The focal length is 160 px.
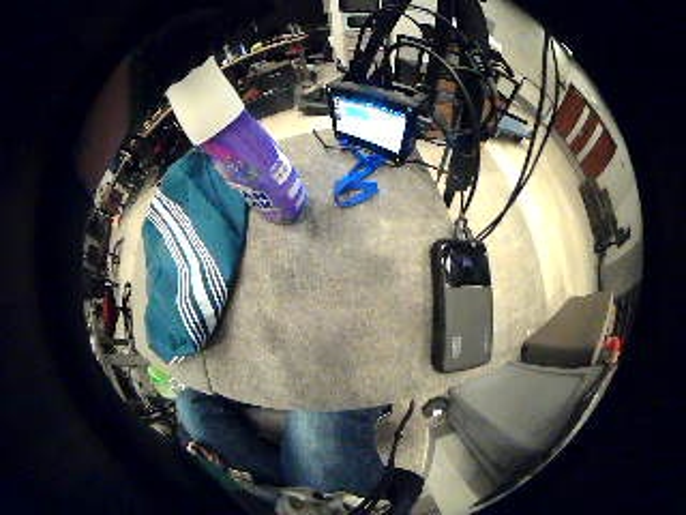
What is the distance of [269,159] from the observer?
12.5cm

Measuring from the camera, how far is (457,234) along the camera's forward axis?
0.601 ft

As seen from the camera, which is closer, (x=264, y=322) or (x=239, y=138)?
(x=239, y=138)

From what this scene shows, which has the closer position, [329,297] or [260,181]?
[260,181]

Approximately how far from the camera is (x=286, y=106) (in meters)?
1.223

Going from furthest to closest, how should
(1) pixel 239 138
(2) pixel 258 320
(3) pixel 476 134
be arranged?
(2) pixel 258 320, (3) pixel 476 134, (1) pixel 239 138

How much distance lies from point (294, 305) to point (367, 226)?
0.138 m

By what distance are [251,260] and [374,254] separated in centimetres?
16.9

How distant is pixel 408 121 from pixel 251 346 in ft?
1.151

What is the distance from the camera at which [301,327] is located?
180 mm

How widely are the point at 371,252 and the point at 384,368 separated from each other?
0.141 metres

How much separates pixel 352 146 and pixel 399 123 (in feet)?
0.293

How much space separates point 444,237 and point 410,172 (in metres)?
0.114

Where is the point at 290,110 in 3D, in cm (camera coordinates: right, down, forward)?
(-57.7, -137.7, 123.6)

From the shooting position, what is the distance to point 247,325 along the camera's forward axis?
0.182 m

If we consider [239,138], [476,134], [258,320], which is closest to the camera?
[239,138]

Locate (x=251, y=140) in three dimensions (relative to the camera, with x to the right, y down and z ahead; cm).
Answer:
(-7.7, -8.6, 10.1)

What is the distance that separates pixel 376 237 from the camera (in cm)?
20.6

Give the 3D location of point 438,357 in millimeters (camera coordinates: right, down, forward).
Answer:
(99, 120, 141)

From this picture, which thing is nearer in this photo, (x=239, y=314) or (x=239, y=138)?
(x=239, y=138)

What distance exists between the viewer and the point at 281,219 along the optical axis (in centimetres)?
19.9

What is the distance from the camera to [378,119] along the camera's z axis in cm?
17.8

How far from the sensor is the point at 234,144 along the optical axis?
0.092 m
